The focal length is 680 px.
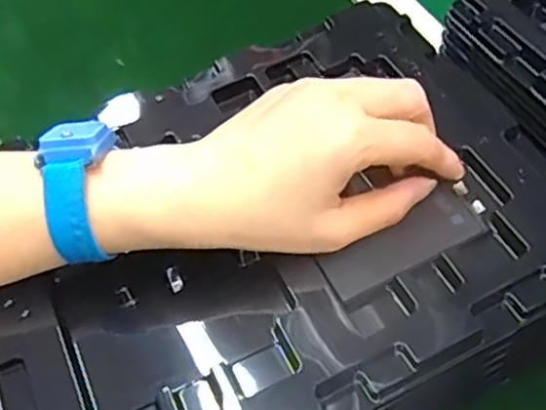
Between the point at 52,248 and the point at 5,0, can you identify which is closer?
the point at 52,248

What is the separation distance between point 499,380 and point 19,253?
0.24 m

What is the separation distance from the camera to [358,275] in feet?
1.04

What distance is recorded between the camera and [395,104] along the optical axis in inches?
11.96

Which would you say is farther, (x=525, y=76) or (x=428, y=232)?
(x=525, y=76)

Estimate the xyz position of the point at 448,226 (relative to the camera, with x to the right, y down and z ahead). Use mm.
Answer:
(83, 10, 323)

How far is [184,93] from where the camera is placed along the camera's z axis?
0.40 metres

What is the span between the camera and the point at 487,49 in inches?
16.15

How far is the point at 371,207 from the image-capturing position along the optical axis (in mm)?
314

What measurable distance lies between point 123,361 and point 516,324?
205mm

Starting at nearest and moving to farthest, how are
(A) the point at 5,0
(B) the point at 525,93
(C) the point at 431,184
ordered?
(C) the point at 431,184
(B) the point at 525,93
(A) the point at 5,0

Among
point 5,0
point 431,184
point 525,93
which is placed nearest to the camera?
point 431,184

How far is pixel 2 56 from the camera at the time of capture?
562mm

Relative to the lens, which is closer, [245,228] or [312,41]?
[245,228]

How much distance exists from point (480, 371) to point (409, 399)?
4.1 cm

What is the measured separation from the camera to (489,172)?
336 millimetres

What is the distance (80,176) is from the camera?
293mm

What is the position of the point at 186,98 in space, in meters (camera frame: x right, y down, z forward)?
(-0.050, -0.062, 0.395)

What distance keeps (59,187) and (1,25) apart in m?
0.36

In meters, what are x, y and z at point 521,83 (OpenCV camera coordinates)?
(0.146, -0.071, 0.398)

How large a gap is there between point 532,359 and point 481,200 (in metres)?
0.09

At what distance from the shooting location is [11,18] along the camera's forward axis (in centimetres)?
59.5

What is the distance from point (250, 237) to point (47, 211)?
0.286 ft
